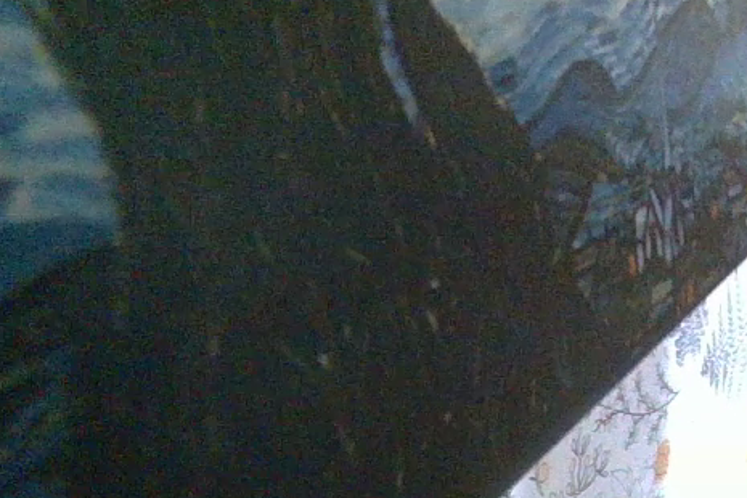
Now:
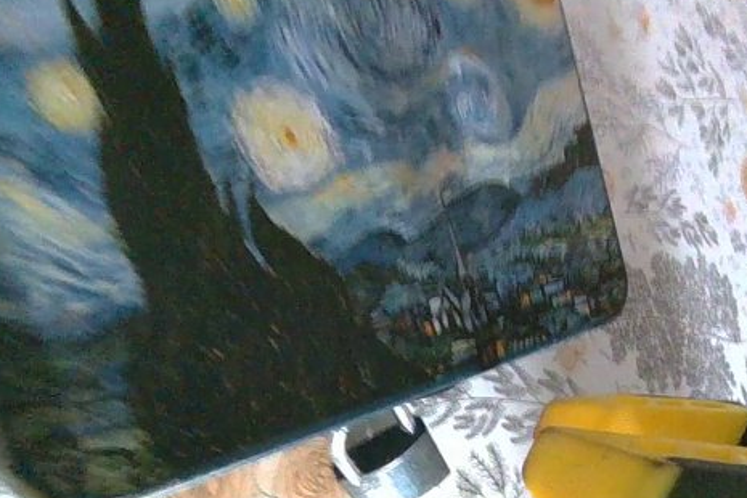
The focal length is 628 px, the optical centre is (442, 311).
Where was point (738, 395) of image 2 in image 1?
[708, 340]
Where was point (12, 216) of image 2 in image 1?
out of view
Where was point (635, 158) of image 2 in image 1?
hidden
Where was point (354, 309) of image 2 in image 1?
moved
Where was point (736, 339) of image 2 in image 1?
hidden
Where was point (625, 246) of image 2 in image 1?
hidden
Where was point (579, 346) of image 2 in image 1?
hidden
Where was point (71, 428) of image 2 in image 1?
moved
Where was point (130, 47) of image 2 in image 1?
out of view
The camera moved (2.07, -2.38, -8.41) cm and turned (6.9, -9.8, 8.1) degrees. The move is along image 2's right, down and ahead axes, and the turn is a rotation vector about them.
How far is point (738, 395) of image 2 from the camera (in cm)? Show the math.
Same point in image 1: (708, 340)
Lens distortion: small
Without the rotation = (708, 340) rotated by (-6.9, 9.8, -8.1) degrees = (857, 373)
Shift in x = 857 - 738 = 119 px
Pixels from centre = 857 - 442 = 415 px
Depth = (focal length * move right - pixels from centre * move ahead) / shift = (628 * 2.07 - 415 * (-8.41)) / 119 = (1299.96 - (-3490.15)) / 119 = 4790.11 / 119 = 40.3 cm
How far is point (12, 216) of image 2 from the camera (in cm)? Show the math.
Same point in image 1: out of view, so can't triangulate
Estimated depth ~ 9.6 cm
